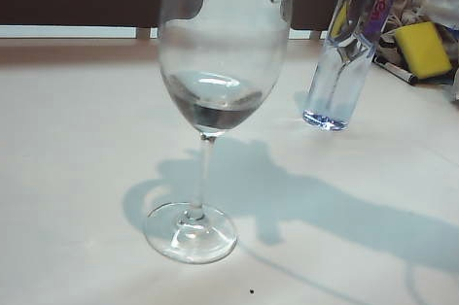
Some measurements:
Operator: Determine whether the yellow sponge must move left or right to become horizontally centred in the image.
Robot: left
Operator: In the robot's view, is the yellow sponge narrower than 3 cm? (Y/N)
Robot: N
